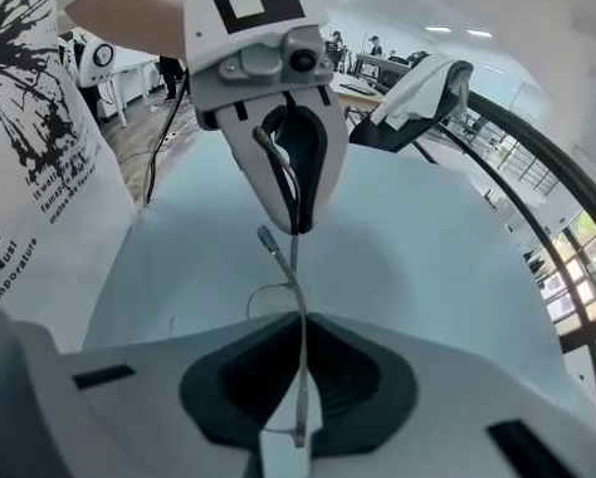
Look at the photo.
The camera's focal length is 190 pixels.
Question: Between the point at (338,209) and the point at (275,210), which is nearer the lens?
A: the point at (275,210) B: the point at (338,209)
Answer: A

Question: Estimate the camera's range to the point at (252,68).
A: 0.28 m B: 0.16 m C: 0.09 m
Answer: C

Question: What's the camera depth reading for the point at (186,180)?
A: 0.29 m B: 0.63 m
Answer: A

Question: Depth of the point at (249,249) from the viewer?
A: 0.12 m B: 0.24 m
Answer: B

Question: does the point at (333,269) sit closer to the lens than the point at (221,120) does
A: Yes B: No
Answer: B

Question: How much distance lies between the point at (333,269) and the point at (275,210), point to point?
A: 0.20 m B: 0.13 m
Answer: B

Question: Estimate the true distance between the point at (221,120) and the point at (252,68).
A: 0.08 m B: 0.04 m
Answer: B

